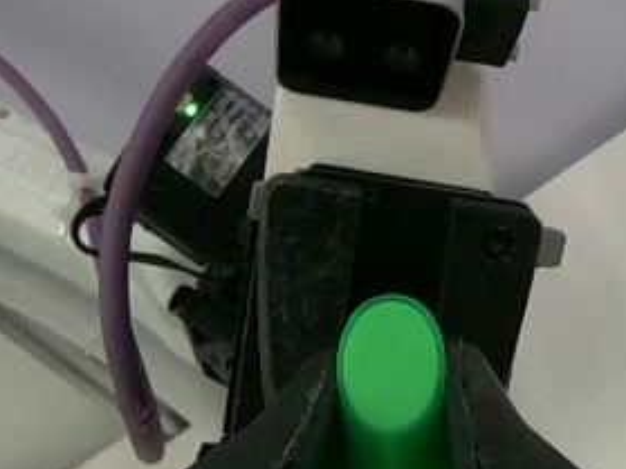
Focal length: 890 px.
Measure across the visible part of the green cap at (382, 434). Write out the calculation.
Actual size ≈ 1.1 cm
Edges: (345, 435), (444, 433)
Size in pixels = √((444 - 345)² + (435 - 433)²) = 99 px
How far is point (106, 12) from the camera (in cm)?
66.8
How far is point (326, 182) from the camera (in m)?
0.207
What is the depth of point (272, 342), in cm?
19.5
